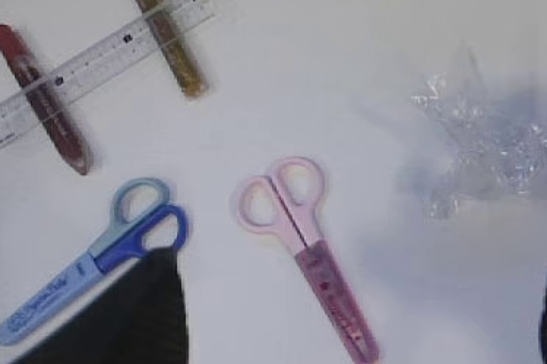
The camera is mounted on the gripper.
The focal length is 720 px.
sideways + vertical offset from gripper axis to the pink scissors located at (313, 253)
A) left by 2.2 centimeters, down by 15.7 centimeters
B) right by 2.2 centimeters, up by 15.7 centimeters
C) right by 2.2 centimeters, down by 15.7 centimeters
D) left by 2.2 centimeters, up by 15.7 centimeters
A
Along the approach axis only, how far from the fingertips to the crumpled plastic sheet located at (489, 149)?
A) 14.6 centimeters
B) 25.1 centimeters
B
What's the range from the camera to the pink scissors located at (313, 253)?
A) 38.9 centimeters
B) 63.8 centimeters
A
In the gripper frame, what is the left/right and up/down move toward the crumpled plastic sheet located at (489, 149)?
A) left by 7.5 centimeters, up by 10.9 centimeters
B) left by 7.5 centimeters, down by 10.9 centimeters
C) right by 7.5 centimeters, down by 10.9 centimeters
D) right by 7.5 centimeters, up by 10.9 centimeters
C
